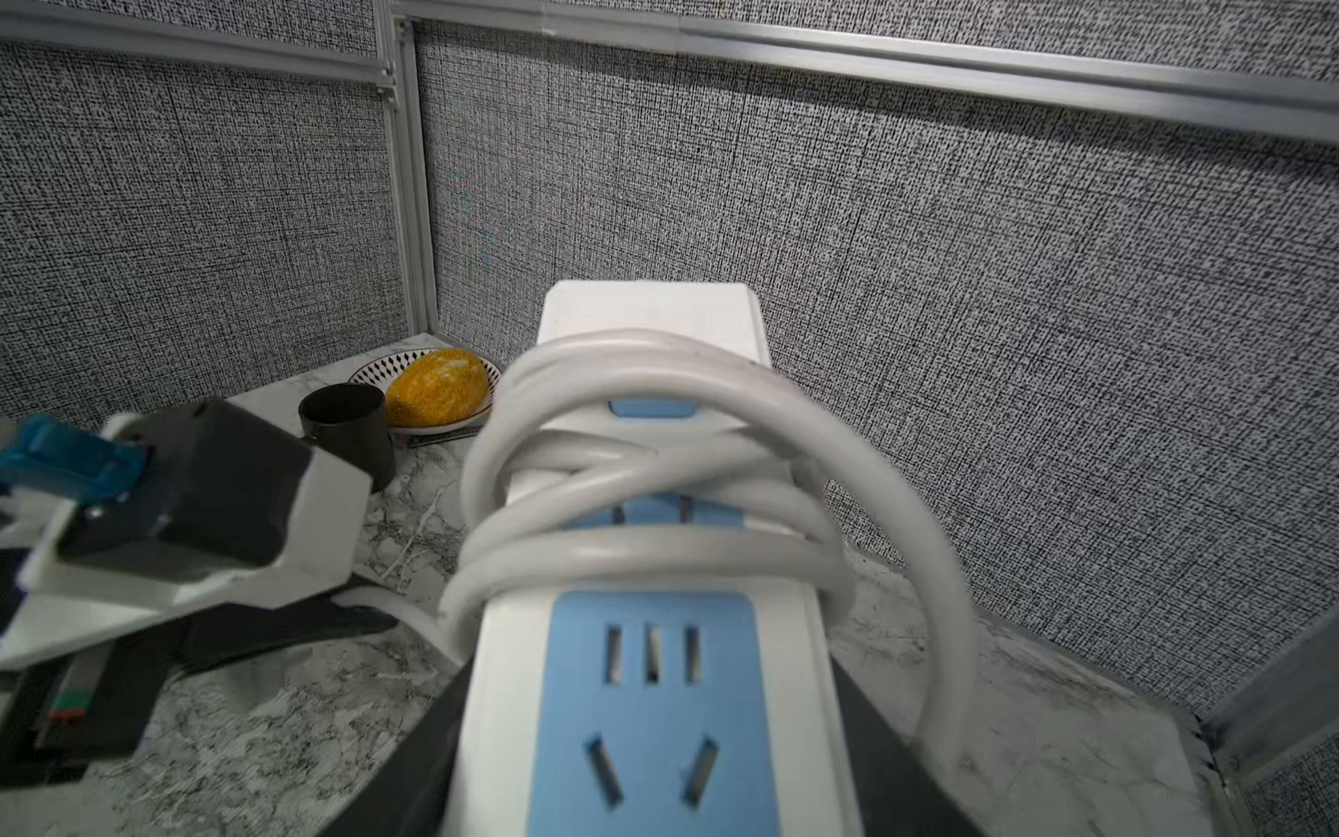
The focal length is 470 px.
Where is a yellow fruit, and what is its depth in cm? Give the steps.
Pixel: (439, 390)
Edges: (430, 353), (442, 424)
Size in pixels = sqrt((442 - 430)**2 + (424 - 353)**2) = 72 px
True size ~ 9.5 cm
Distance = focal length * true size / size in pixels = 470 * 9.5 / 72 = 62.0 cm
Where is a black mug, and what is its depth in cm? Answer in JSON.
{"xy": [360, 443], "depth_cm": 52.5}
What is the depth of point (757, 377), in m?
0.07
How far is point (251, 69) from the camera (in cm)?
60.0
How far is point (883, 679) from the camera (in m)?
0.47
